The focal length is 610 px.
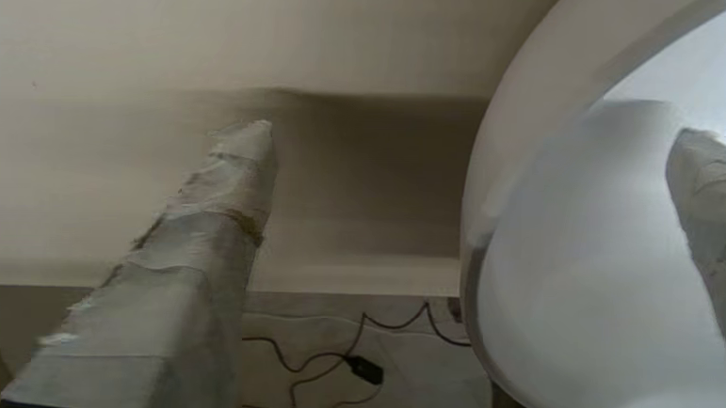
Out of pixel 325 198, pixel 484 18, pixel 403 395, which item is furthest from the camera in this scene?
pixel 403 395

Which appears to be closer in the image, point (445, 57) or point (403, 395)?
point (445, 57)

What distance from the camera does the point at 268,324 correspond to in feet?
5.478

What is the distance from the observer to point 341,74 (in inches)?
5.33

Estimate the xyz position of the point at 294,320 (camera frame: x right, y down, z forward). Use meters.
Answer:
(-0.177, 0.307, 1.661)

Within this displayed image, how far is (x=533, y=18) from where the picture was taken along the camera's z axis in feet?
0.409

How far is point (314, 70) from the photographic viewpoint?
0.135 m

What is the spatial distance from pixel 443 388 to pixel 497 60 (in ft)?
5.936

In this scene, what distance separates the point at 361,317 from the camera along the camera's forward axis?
5.383ft

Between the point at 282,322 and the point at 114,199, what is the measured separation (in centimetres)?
154.2

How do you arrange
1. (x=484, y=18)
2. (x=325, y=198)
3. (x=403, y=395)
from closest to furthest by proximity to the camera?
1. (x=484, y=18)
2. (x=325, y=198)
3. (x=403, y=395)

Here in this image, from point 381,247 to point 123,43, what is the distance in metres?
0.085

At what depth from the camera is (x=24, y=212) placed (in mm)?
168

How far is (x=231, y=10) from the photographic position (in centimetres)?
12.5

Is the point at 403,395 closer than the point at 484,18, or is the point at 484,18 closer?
the point at 484,18

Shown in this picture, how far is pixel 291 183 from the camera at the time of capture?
0.160 metres

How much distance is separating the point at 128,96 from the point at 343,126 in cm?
4.8

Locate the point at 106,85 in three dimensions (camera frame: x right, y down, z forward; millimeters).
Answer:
(-55, -26, 139)

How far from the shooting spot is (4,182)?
160 millimetres

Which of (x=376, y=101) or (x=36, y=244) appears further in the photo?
(x=36, y=244)

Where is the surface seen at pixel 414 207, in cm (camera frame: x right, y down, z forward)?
(1.4, 0.1, 16.5)

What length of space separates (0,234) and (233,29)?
0.095 m

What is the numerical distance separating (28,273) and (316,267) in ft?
0.270
